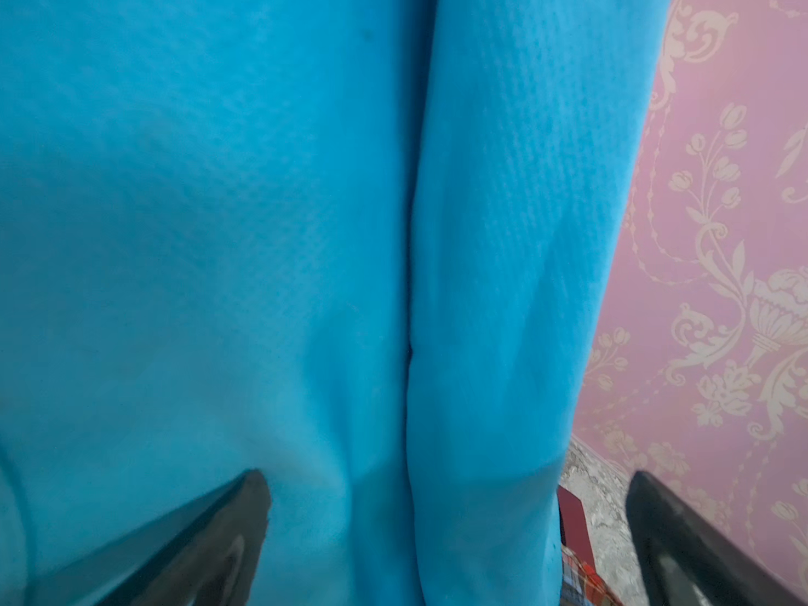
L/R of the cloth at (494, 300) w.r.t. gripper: right
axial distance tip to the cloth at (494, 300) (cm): 1
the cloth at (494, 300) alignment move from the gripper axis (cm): right: 1 and up: 5
